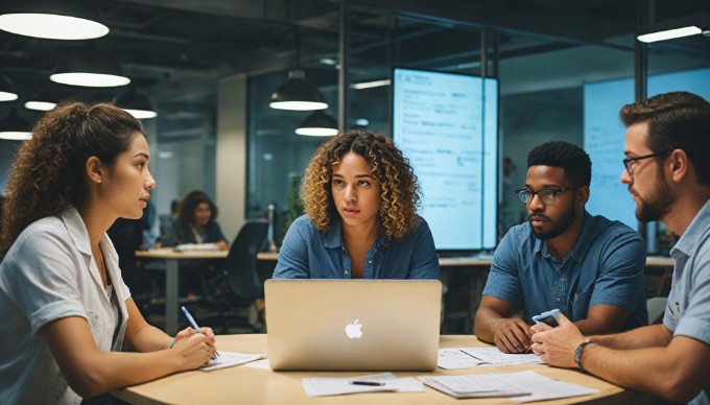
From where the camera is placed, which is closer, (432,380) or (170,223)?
(432,380)

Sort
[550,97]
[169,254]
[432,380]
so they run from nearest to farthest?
1. [432,380]
2. [169,254]
3. [550,97]

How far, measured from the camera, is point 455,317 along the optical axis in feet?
22.5

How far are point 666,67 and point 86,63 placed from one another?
230 inches

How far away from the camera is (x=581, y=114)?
10.9 meters

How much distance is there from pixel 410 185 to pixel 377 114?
9.65 metres

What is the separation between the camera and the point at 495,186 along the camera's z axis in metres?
6.79

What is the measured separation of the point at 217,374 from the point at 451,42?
27.0ft

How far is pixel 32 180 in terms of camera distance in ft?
6.85

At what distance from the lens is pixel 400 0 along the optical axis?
6.72m

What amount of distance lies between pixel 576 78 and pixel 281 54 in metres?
4.45

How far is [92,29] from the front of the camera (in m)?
4.17

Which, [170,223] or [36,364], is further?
[170,223]

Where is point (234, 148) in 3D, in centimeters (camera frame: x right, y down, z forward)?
(-199, -89, 1225)

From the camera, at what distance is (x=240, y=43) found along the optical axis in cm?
1162

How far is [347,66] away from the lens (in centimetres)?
648

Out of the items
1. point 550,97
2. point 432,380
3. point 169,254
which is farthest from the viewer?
point 550,97

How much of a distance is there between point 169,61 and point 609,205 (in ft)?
25.3

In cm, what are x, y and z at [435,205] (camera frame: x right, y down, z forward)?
(69, 2, 636)

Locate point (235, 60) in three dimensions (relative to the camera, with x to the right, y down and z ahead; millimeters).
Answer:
(-1949, -2324, 12102)

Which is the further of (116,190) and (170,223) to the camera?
(170,223)

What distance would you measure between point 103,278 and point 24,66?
11.8 metres

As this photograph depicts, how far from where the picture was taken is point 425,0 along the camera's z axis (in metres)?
6.89
